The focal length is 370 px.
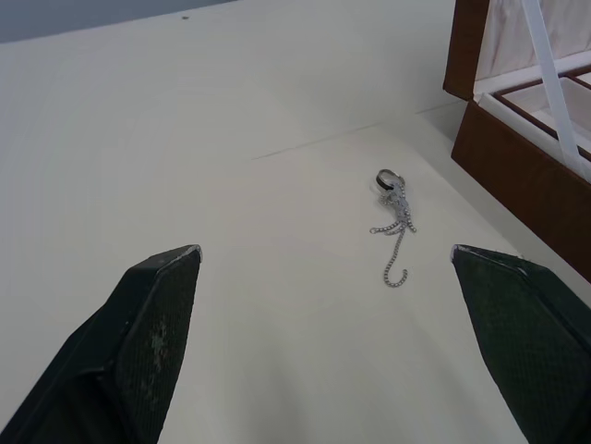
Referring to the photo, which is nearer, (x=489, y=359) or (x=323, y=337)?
(x=489, y=359)

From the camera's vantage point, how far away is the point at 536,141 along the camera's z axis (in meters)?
0.226

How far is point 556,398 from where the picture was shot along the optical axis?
0.063 m

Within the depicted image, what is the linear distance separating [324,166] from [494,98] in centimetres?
13.3

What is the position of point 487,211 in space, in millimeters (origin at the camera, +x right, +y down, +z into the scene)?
(138, -8, 261)

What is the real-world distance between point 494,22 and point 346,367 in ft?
0.839

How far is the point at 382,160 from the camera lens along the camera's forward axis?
0.306 metres

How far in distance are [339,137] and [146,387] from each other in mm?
296

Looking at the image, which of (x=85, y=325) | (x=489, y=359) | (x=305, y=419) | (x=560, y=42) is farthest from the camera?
(x=560, y=42)

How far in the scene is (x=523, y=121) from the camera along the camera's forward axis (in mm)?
232

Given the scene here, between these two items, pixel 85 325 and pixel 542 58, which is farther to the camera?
pixel 542 58

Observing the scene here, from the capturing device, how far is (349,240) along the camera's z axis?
25.3 cm

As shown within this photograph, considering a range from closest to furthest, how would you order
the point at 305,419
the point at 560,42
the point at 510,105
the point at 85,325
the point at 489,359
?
the point at 85,325, the point at 489,359, the point at 305,419, the point at 510,105, the point at 560,42

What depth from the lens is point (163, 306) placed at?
0.073 meters

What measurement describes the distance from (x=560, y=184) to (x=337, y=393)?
179 mm

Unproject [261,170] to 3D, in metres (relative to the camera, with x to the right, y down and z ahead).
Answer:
(-0.029, -0.044, 0.309)

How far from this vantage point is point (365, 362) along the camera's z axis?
19.5 centimetres

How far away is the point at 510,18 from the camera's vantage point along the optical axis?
0.260m

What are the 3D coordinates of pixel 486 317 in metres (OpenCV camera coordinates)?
(0.044, 0.022, 0.084)

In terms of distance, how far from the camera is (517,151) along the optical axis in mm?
238

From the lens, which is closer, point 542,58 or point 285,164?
point 542,58

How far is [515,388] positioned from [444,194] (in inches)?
8.66

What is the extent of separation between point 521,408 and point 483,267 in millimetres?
29
